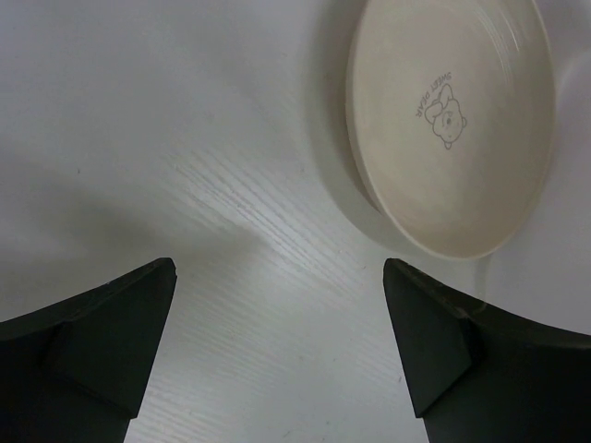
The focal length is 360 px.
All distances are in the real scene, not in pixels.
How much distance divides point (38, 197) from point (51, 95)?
4.1cm

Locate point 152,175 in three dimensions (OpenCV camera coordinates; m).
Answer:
(-0.066, -0.023, 0.163)

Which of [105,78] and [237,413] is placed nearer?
[105,78]

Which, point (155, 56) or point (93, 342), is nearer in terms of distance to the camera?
point (93, 342)

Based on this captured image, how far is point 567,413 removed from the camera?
5.6 centimetres

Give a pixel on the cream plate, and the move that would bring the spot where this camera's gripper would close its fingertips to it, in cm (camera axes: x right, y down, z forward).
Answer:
[452, 130], offset (11.5, -8.4, 10.3)

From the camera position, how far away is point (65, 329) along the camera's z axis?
77 mm

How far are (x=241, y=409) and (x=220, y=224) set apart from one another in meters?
0.102

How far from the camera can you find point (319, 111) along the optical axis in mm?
203

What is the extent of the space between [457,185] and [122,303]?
0.237 metres

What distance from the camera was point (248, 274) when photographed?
0.190m

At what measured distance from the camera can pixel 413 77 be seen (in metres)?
0.231

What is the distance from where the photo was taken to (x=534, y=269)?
252 millimetres

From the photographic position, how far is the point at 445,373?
91mm

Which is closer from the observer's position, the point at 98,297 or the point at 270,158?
the point at 98,297

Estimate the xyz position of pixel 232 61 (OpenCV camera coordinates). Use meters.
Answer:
(-0.032, -0.081, 0.176)

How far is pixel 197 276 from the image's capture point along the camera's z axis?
0.177 metres

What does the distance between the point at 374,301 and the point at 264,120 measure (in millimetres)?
133
